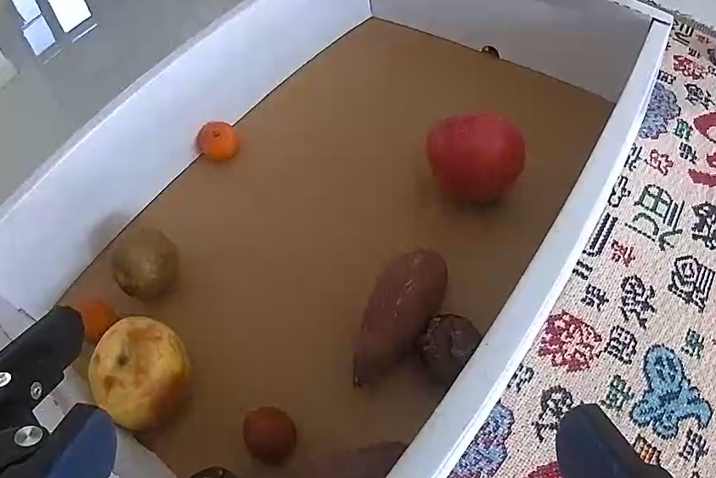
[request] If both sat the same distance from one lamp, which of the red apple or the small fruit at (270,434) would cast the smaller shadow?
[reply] The small fruit
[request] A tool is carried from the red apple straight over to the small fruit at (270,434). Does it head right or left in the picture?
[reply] Left
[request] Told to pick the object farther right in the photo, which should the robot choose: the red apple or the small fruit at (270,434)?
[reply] The red apple
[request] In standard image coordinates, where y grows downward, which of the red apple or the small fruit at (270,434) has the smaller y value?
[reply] The red apple
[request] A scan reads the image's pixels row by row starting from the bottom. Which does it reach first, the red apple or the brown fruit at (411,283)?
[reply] The brown fruit
